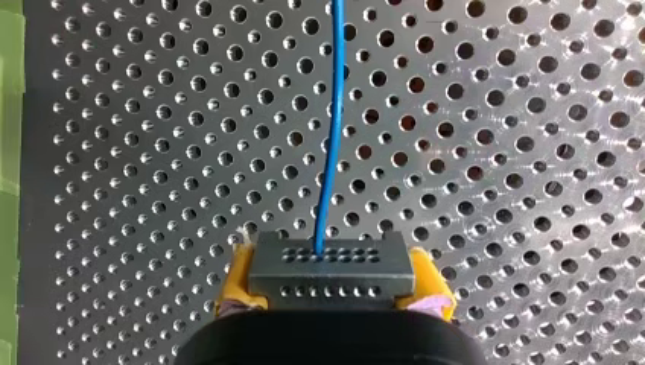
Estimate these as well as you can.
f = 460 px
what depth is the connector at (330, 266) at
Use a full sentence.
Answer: The image puts the connector at (330, 266) at a depth of 11.6 cm.
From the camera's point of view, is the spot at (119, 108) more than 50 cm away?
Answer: Nope
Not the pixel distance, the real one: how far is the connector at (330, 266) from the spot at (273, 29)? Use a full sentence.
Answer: Measured point to point, the connector at (330, 266) and the spot at (273, 29) are 17.1 cm apart.
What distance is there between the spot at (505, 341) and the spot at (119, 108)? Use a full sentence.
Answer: A string stretched from the spot at (505, 341) to the spot at (119, 108) would measure 26.7 cm.
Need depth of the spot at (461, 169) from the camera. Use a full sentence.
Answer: The spot at (461, 169) lies at roughly 24.8 cm from the camera.
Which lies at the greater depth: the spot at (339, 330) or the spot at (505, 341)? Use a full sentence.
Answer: Comparing the spot at (505, 341) and the spot at (339, 330), the more distant object is the spot at (505, 341).
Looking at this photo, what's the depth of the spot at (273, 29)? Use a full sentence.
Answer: The camera depth at the spot at (273, 29) is 24.6 cm.
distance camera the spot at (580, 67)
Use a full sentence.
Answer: Looking through the camera, the spot at (580, 67) is about 22.4 cm away.
